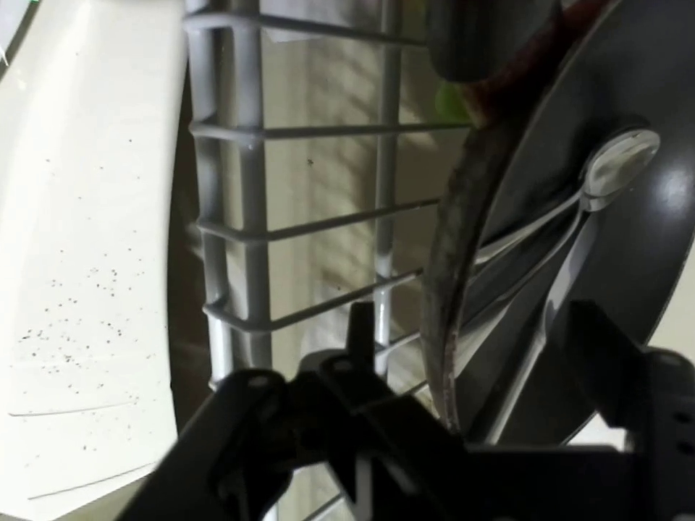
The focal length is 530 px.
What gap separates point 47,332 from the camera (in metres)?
0.338

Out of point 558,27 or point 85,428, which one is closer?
point 558,27

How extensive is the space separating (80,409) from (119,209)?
5.53 inches

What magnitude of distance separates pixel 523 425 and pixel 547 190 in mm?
120

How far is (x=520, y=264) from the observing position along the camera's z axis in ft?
0.749

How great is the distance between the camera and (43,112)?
28.7 cm

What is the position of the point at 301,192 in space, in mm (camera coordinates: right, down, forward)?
(-54, -81, 637)

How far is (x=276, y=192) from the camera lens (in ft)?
2.158

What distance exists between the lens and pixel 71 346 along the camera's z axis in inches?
13.88

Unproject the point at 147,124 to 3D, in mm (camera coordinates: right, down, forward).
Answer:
(-119, -81, 324)

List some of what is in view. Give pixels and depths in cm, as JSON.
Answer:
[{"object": "pan", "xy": [680, 94], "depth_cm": 23.6}]

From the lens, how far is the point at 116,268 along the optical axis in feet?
1.169

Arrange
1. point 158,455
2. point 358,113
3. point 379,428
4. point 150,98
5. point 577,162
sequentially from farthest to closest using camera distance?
point 358,113 → point 158,455 → point 150,98 → point 577,162 → point 379,428

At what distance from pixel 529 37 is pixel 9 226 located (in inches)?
11.31

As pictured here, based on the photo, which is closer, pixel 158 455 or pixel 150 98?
pixel 150 98

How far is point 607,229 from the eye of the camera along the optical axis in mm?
261

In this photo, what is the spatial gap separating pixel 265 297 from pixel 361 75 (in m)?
0.474

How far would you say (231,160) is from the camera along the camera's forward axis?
0.148 metres
